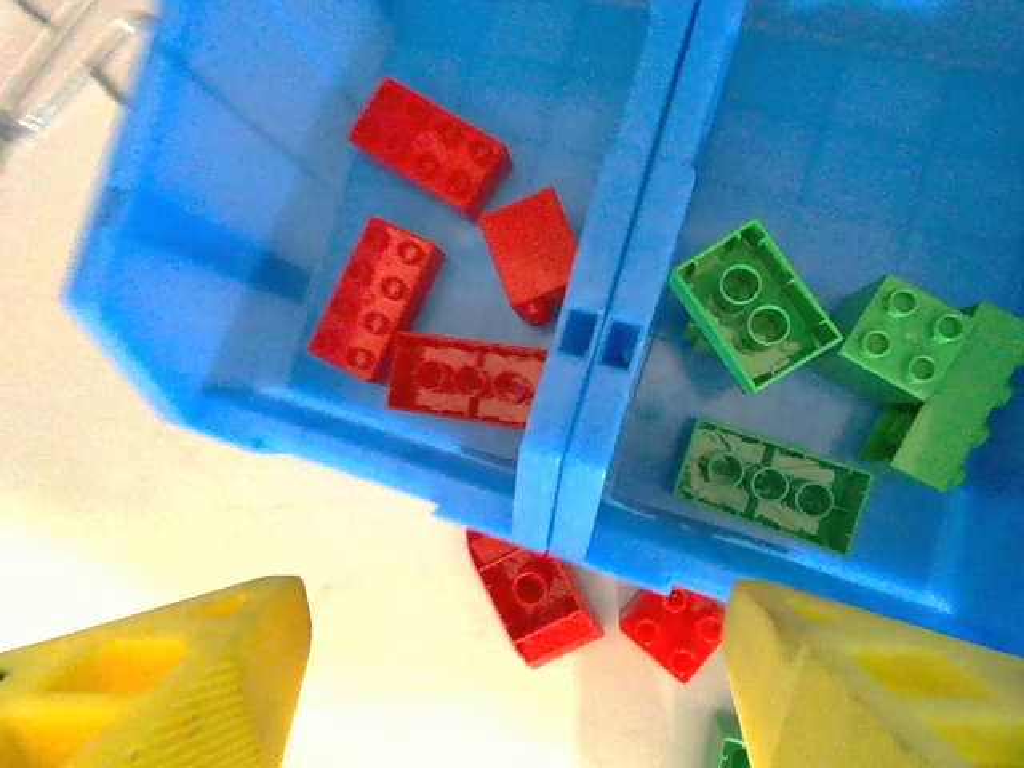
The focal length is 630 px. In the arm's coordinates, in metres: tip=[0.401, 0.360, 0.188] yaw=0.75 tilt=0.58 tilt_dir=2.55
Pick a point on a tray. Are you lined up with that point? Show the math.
Tray: pixel (168, 320)
Where the gripper would land: (562, 529)
Gap right in the picture ≈ -0.130 m
Gap up in the picture ≈ 0.065 m
Picture right, in the arm's axes = (cos(yaw), sin(yaw)) = (cos(0.75), sin(0.75)) = (0.732, 0.682)
Picture up, in the arm's axes = (-sin(yaw), cos(yaw)) = (-0.682, 0.732)
Move = gap right × picture right + gap up × picture up = -0.130 × (0.732, 0.682) + 0.065 × (-0.682, 0.732) = (-0.139, -0.041) m
New position = tip + move = (0.401, 0.360) + (-0.139, -0.041) = (0.262, 0.319) m
Distance to move = √((-0.139)² + (-0.041)²) = 0.145 m
Lined up (within 0.02 m)? 0.145 ≥ 0.02, so no
